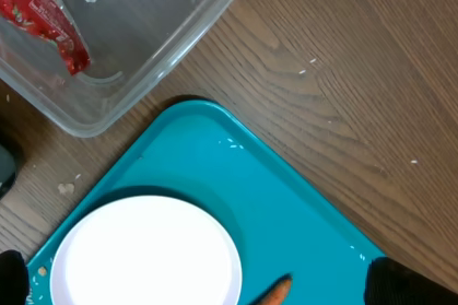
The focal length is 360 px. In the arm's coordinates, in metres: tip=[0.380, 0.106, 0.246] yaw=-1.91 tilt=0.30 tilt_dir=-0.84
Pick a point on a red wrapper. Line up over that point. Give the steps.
Red wrapper: at (30, 9)
Spot straight below the gripper: (159, 130)
Gap right in the picture ≈ -0.100 m
Gap up in the picture ≈ 0.099 m
Picture right, in the arm's axes = (cos(yaw), sin(yaw)) = (cos(-1.91), sin(-1.91)) = (-0.333, -0.943)
Picture up, in the arm's axes = (-sin(yaw), cos(yaw)) = (0.943, -0.333)
Move = gap right * picture right + gap up * picture up = -0.100 * (-0.333, -0.943) + 0.099 * (0.943, -0.333) = (0.127, 0.061) m
Goal = tip + move = (0.380, 0.106) + (0.127, 0.061) = (0.507, 0.167) m
Length of the move = sqrt(0.127^2 + 0.061^2) = 0.141 m
Lined up to begin with (within 0.02 m)? 0.141 >= 0.02, so no
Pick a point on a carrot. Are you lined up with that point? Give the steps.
Carrot: at (278, 292)
Spot straight below the gripper: (159, 130)
Gap right in the picture ≈ 0.125 m
Gap up in the picture ≈ -0.177 m
Picture right, in the arm's axes = (cos(yaw), sin(yaw)) = (cos(-1.91), sin(-1.91)) = (-0.333, -0.943)
Picture up, in the arm's axes = (-sin(yaw), cos(yaw)) = (0.943, -0.333)
Move = gap right * picture right + gap up * picture up = 0.125 * (-0.333, -0.943) + (-0.177) * (0.943, -0.333) = (-0.209, -0.059) m
Goal = tip + move = (0.380, 0.106) + (-0.209, -0.059) = (0.171, 0.047) m
Length of the move = sqrt((-0.209)^2 + (-0.059)^2) = 0.217 m
Lined up (within 0.02 m)? 0.217 >= 0.02, so no
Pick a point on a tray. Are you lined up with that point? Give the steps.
Tray: at (198, 160)
Spot straight below the gripper: (159, 130)
Gap right in the picture ≈ 0.037 m
Gap up in the picture ≈ -0.030 m
Picture right, in the arm's axes = (cos(yaw), sin(yaw)) = (cos(-1.91), sin(-1.91)) = (-0.333, -0.943)
Picture up, in the arm's axes = (-sin(yaw), cos(yaw)) = (0.943, -0.333)
Move = gap right * picture right + gap up * picture up = 0.037 * (-0.333, -0.943) + (-0.030) * (0.943, -0.333) = (-0.041, -0.025) m
Goal = tip + move = (0.380, 0.106) + (-0.041, -0.025) = (0.339, 0.081) m
Length of the move = sqrt((-0.041)^2 + (-0.025)^2) = 0.048 m
Lined up (within 0.02 m)? 0.048 >= 0.02, so no
